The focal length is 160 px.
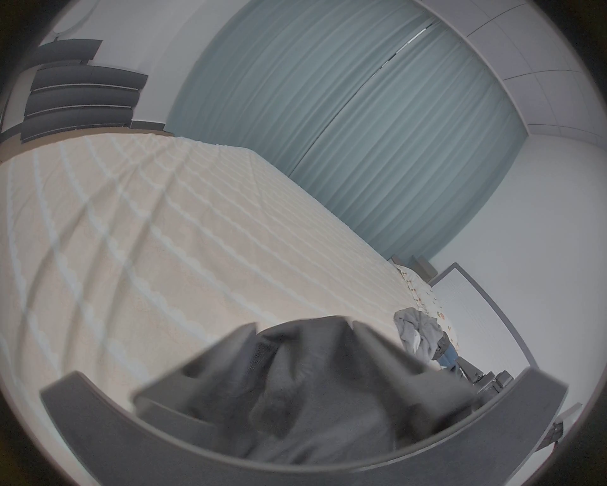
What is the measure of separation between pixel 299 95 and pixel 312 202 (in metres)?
0.997

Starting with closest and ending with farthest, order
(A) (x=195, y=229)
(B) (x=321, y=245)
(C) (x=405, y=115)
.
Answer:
(A) (x=195, y=229), (B) (x=321, y=245), (C) (x=405, y=115)

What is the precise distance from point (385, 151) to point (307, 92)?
2.744ft

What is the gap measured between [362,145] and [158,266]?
1514 mm

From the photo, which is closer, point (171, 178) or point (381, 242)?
point (171, 178)

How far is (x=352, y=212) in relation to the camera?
1474 mm

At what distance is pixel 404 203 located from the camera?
53.34 inches

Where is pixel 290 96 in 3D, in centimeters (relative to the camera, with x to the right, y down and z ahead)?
(-10.1, -124.4, 111.6)

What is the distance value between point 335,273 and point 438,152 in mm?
1558

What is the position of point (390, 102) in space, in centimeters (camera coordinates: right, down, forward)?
(73.6, -116.8, 100.9)

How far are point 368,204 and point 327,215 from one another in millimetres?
639

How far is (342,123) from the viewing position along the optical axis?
1160 mm

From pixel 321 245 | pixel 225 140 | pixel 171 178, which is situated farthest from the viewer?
pixel 225 140

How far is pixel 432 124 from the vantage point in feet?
3.289

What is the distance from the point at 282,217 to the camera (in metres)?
0.551

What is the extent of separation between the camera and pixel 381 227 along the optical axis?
1.487m

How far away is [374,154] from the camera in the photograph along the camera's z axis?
1.227 meters

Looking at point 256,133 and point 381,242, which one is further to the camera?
point 381,242

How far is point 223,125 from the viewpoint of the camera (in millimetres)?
1282

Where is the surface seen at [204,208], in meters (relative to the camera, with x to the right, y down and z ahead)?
(-0.211, -0.072, 0.318)

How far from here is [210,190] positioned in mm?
379

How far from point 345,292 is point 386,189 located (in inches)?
49.00
